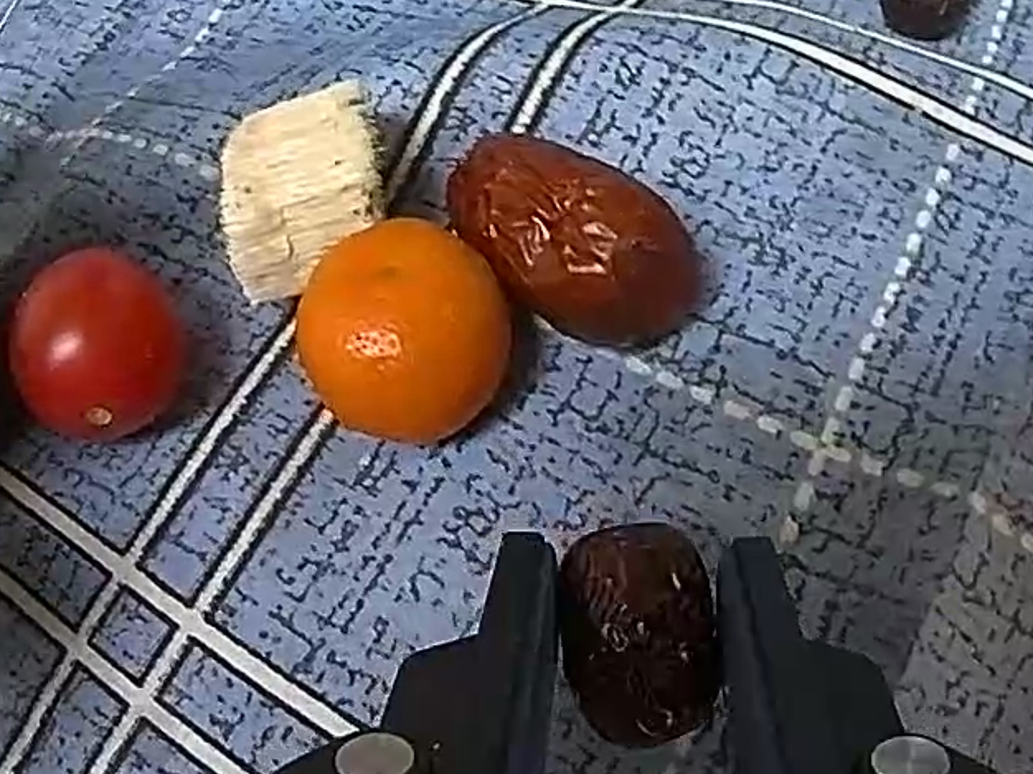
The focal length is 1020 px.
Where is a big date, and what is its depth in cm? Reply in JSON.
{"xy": [576, 240], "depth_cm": 14.5}
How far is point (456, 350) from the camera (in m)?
0.138
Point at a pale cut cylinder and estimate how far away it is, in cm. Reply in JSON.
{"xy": [304, 190], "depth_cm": 15.0}
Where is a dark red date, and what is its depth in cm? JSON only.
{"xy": [637, 657], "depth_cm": 11.3}
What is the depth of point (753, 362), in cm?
15.6
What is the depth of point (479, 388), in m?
0.142
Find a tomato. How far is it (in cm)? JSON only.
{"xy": [98, 344], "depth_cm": 13.8}
